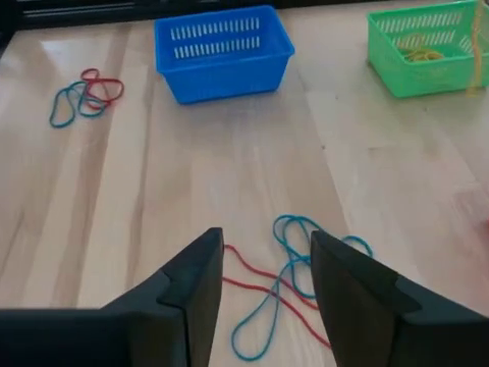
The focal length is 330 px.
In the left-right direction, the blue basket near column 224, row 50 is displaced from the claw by 1.2 inches to the left.
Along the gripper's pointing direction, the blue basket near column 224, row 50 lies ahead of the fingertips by 15.4 inches.
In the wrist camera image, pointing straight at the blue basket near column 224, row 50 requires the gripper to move up.
